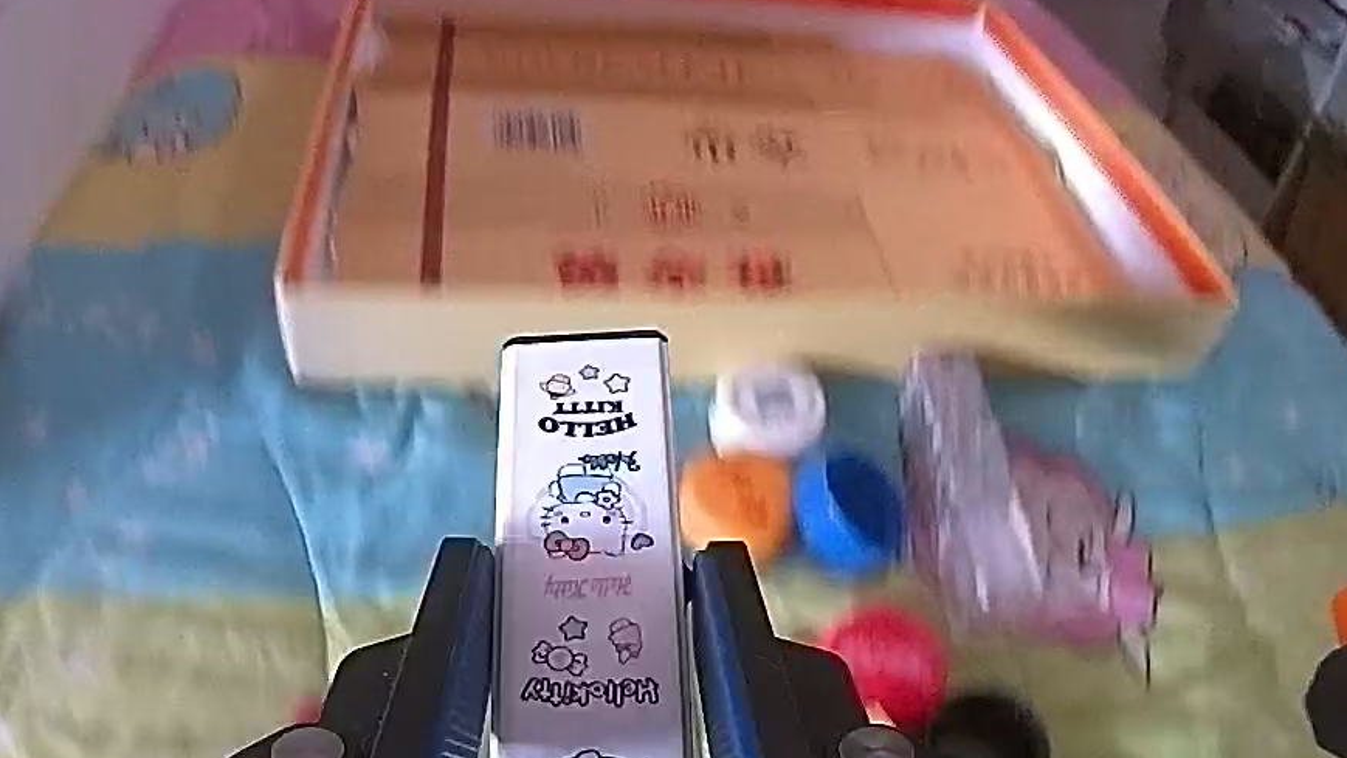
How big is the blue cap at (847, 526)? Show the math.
True span ≈ 3.2 cm
Edges: (847, 450), (847, 580)
Apparent span = 580 − 450 = 130 px
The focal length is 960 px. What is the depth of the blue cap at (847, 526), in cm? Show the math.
Distance = focal length × true span / apparent span = 960 × 3.2 / 130 = 23.6 cm
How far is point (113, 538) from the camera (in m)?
0.206
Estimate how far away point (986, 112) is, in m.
0.399
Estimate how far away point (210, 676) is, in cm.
18.4
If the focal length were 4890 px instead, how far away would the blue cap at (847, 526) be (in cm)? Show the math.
Distance = focal length × true span / apparent span = 4890 × 3.2 / 130 = 120.4 cm
